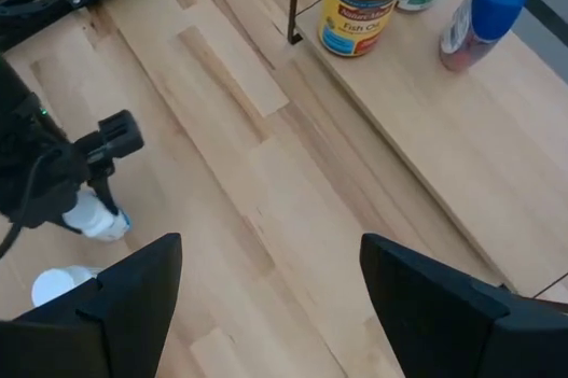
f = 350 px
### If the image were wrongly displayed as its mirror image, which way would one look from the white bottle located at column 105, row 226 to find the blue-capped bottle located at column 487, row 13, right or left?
left

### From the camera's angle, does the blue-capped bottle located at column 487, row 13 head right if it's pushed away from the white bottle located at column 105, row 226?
yes

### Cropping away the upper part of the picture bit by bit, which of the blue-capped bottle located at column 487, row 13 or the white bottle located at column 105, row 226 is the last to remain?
the white bottle

